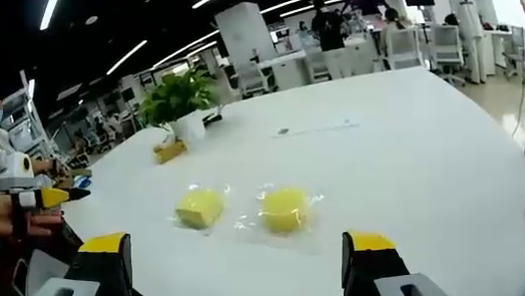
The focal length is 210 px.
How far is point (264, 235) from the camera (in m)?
0.34
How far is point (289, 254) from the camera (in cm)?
28.0
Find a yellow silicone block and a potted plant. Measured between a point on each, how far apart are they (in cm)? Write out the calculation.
Yellow silicone block: pixel (285, 212), depth ~ 32.0 cm
Potted plant: pixel (172, 101), depth ~ 81.1 cm
Gap across the image ~ 43.0 cm
Depth gap = 81.1 - 32.0 = 49.1 cm
Total distance = sqrt(gap across the image**2 + depth gap**2) = sqrt(43.0**2 + 49.1**2) = 65.3 cm
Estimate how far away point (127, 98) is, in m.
5.07
